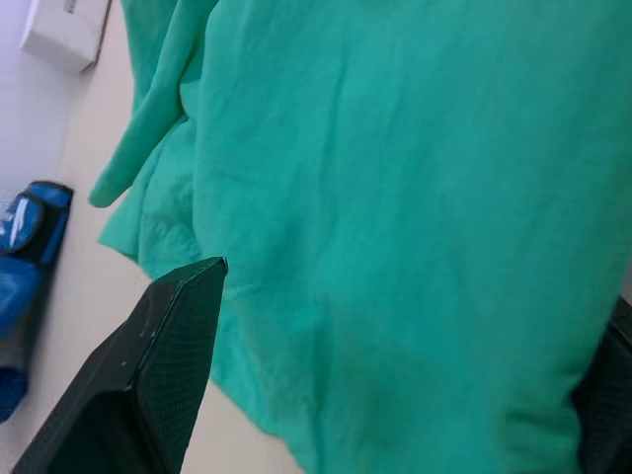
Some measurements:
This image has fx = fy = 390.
**Check whether pixel column 232, row 28 lies at a greater depth than pixel column 68, row 259.
A) Yes B) No**
B

**How far away does pixel column 295, row 279 sit from the point where this was shot?
A) 23cm B) 6cm C) 12cm**
C

**which of pixel column 388, row 155 and pixel column 216, row 90 does the camera see from farther away
A) pixel column 388, row 155 B) pixel column 216, row 90**
B

**In this picture, how far from the camera is pixel column 256, row 17?
A) 6cm B) 27cm C) 13cm**
C

**What is the depth value of pixel column 32, row 381?
A) 43cm B) 16cm C) 70cm D) 26cm**
A

